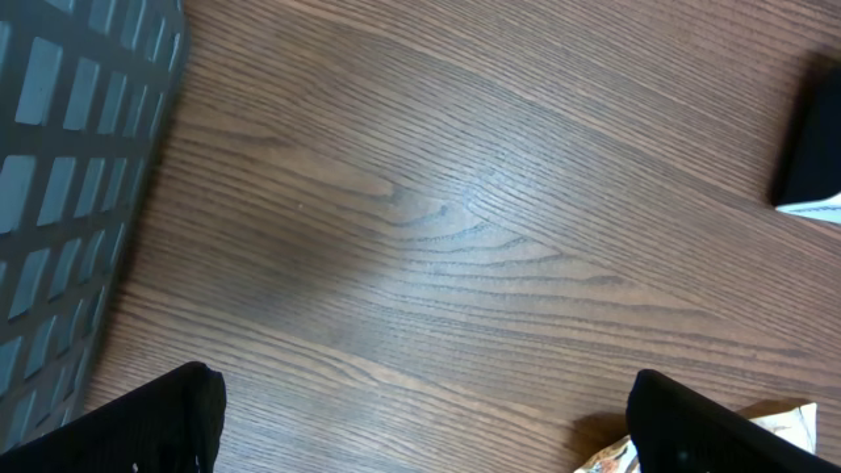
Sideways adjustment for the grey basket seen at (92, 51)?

left 11.5 centimetres

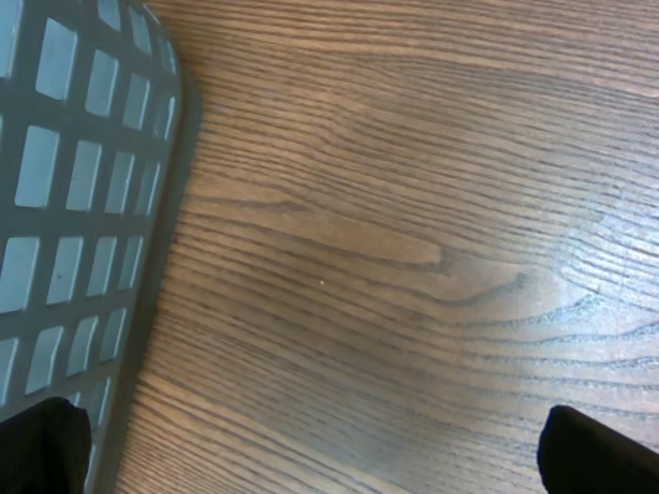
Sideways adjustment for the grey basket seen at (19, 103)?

left 8.5 centimetres

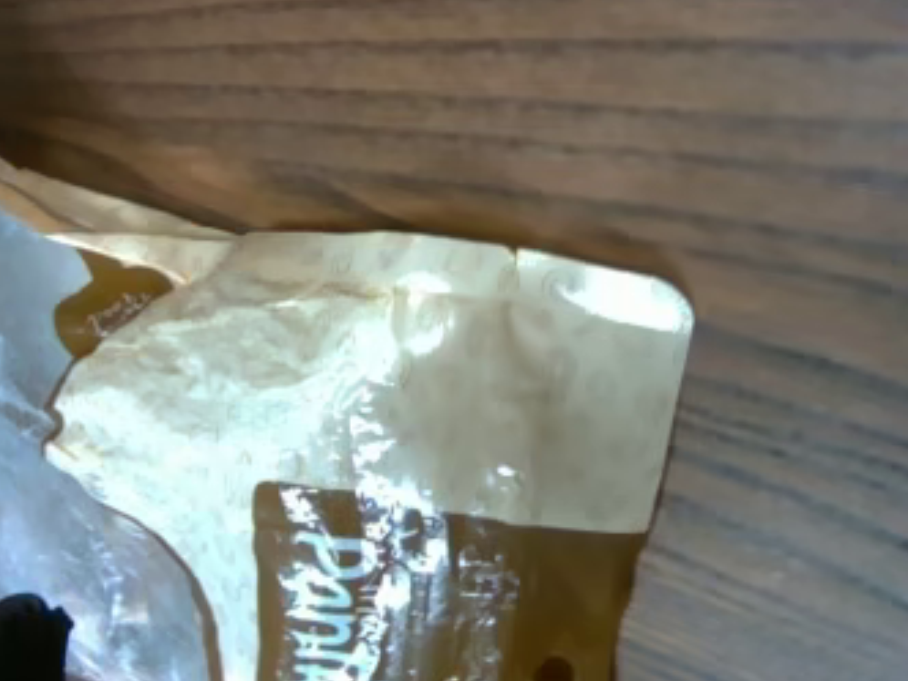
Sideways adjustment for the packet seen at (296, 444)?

left 3.8 centimetres

